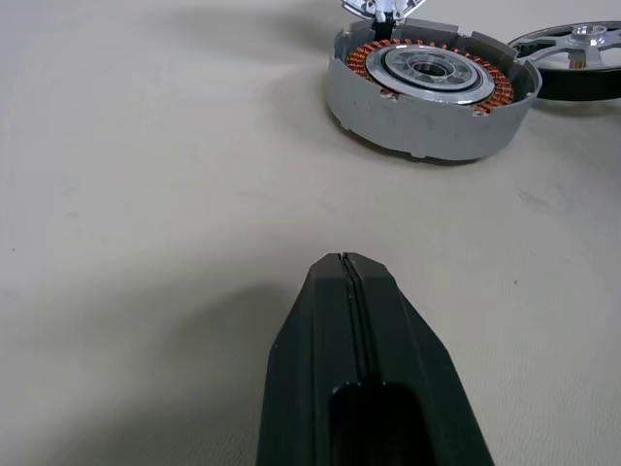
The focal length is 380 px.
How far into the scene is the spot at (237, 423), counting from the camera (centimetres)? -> ~8.6 centimetres
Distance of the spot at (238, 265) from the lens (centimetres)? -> ~11.6 centimetres
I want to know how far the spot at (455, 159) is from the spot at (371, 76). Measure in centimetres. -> ~5.2 centimetres
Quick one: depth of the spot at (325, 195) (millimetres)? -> ~144 millimetres
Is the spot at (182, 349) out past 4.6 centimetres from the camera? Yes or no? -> Yes
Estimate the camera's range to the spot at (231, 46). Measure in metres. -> ~0.217 metres
